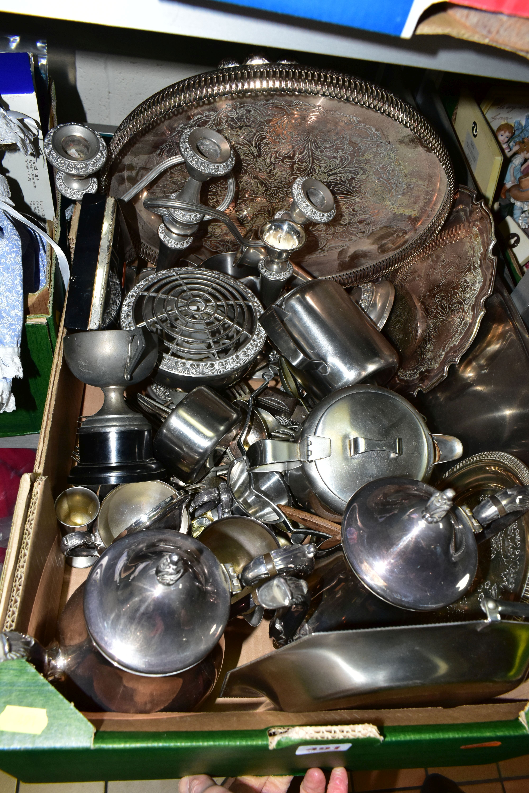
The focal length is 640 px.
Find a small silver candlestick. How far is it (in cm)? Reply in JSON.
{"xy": [199, 170], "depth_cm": 60.1}
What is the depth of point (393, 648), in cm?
48.6
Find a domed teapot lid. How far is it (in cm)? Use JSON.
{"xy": [156, 602], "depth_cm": 46.8}
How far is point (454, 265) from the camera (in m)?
0.735
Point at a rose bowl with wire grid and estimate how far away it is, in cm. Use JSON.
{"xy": [197, 326], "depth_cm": 70.1}
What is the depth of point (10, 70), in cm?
68.1
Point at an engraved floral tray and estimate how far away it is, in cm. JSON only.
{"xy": [287, 148], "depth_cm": 65.6}
